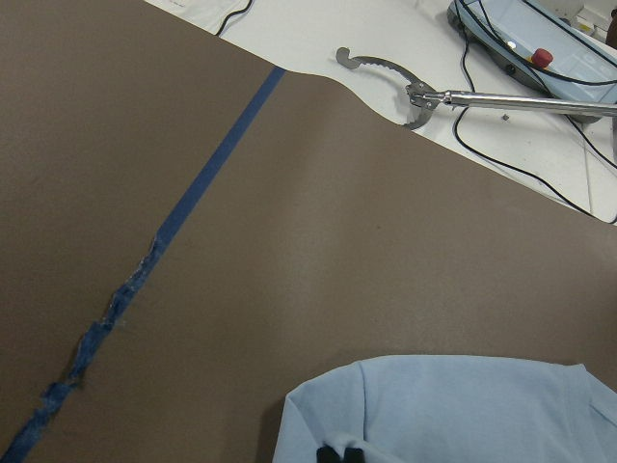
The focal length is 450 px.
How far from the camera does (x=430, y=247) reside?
0.32 m

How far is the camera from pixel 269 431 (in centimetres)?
22.1

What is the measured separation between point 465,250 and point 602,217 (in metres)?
0.37

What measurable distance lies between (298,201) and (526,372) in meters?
0.18

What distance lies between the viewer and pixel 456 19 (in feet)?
2.41

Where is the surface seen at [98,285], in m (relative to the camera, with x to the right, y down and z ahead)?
(-0.110, 0.027, 0.235)

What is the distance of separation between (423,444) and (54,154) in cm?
26.9

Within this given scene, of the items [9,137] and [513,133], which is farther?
[513,133]

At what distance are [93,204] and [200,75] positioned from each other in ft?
0.46

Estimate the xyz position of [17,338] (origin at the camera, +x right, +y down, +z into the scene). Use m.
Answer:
(-0.137, 0.049, 0.210)

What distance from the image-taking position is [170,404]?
21.4 centimetres

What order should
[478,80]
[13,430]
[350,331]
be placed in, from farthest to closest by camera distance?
1. [478,80]
2. [350,331]
3. [13,430]

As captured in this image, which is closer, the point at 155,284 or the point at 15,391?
the point at 15,391

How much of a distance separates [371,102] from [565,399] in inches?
15.75

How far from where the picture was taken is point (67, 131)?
0.28 m

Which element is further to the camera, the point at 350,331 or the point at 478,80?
the point at 478,80

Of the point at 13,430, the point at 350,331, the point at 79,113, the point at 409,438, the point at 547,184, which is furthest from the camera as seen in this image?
the point at 547,184

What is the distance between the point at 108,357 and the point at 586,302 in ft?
1.07

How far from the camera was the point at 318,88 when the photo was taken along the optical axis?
0.38 m

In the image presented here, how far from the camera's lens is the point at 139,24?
35.7 cm

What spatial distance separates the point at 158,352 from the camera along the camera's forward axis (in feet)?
0.74

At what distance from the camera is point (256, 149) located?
32.1 cm

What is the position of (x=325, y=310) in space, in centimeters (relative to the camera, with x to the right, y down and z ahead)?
(1.0, 4.5, 26.7)
